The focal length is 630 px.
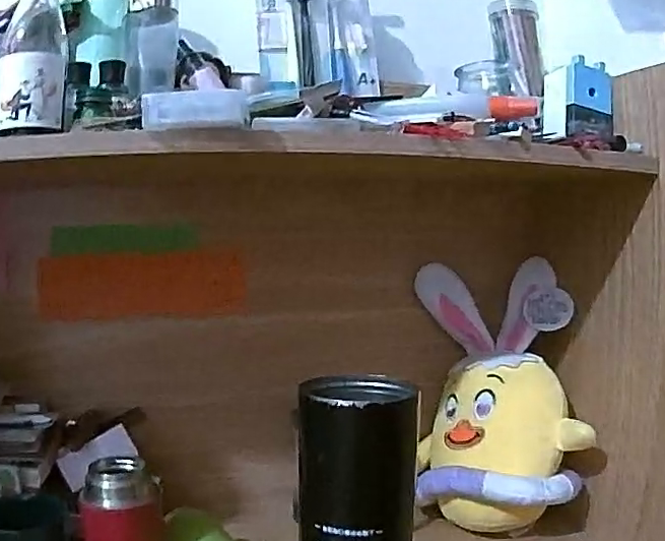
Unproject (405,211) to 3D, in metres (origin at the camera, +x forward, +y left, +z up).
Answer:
(0.662, -0.077, 0.064)

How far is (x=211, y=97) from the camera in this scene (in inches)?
14.45

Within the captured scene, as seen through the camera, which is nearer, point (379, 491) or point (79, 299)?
point (379, 491)

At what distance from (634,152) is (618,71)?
16.6 cm

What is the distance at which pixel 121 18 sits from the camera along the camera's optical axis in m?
0.49

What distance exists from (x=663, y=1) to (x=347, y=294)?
45.6 centimetres

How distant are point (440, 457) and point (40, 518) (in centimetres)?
37.7

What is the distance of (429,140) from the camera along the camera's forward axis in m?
0.43

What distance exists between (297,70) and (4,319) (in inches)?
14.67

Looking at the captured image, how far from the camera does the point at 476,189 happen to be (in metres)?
0.68

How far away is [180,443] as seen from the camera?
605 millimetres

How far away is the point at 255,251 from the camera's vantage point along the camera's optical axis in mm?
621

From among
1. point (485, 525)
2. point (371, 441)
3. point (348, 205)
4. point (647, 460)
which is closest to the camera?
point (371, 441)

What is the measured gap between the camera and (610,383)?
0.55 m

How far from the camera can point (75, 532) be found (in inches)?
18.86

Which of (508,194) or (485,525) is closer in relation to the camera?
(485,525)

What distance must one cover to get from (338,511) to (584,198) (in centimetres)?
43.6

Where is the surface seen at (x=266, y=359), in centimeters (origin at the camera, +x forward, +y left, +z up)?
(62.9, 6.7, -9.0)

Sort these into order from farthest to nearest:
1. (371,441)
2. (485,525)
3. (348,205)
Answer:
1. (348,205)
2. (485,525)
3. (371,441)

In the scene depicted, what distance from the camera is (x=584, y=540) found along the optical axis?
551mm

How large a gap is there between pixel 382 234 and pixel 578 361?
24.2cm

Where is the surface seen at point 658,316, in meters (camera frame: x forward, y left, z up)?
(0.487, -0.282, -0.029)

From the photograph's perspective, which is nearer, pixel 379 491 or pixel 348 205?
pixel 379 491
